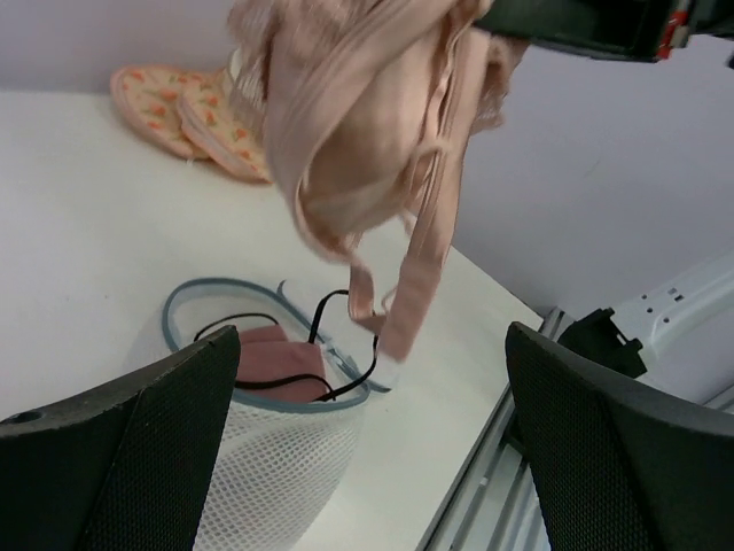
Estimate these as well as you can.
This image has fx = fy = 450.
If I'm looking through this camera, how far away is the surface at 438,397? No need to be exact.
51 cm
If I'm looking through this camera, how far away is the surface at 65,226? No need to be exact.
44 cm
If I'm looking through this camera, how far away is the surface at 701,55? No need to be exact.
62 cm
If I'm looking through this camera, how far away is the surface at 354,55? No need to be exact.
16 cm
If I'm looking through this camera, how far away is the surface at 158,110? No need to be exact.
63 cm
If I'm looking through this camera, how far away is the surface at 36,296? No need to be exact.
37 cm
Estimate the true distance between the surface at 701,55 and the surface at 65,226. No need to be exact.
83 cm
